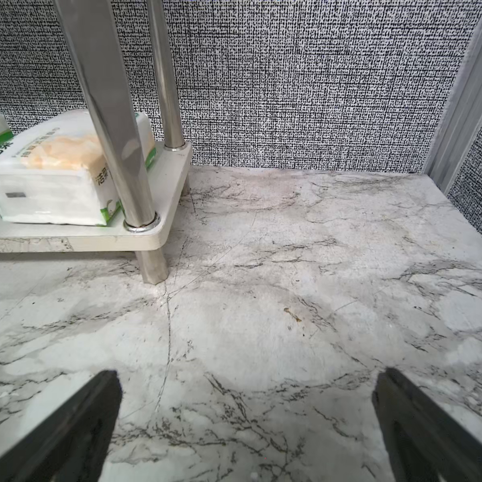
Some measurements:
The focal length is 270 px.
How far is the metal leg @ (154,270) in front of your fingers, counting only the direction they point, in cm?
15.4 cm.

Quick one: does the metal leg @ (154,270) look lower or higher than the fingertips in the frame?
Higher.

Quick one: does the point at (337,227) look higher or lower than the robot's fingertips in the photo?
Higher.

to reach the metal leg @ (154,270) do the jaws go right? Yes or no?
No.

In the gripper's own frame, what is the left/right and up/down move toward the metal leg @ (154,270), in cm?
9.1 cm to the left and 5.6 cm down.

